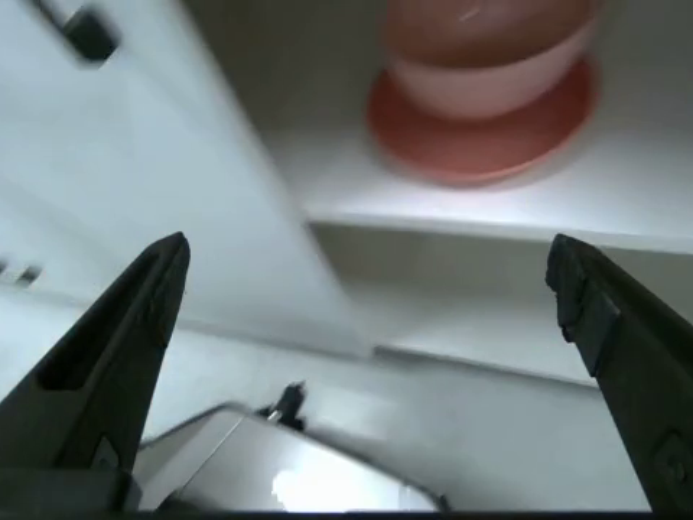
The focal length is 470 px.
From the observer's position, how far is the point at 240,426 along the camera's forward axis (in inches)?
18.96

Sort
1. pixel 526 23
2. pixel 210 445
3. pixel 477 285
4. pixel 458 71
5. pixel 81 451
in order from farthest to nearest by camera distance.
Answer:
pixel 477 285 > pixel 210 445 > pixel 526 23 > pixel 458 71 > pixel 81 451

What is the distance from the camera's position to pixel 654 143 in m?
0.310

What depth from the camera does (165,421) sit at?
774 mm

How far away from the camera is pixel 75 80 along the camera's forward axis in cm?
27.0

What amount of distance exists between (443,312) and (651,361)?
517 mm

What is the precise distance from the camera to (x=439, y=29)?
37.1cm

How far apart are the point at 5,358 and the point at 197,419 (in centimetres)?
66.1

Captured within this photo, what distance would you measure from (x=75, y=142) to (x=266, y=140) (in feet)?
0.481

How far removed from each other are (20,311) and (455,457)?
897 mm

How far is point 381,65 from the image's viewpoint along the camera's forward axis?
0.409 meters

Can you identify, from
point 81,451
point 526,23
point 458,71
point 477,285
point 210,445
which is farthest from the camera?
point 477,285

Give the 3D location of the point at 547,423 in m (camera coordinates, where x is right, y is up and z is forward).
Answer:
(0.258, -0.211, 0.606)

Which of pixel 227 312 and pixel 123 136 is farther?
pixel 227 312

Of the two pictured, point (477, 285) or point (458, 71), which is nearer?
point (458, 71)

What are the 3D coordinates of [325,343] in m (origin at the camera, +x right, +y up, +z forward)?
(-0.028, -0.110, 0.621)

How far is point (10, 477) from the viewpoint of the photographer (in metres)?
0.060

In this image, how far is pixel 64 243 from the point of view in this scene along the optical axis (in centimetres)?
54.7

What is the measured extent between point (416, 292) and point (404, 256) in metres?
0.054

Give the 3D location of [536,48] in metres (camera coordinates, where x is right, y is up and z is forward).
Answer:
(0.142, 0.158, 0.353)

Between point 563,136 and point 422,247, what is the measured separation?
0.335 meters

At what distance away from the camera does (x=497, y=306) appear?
1.891 ft
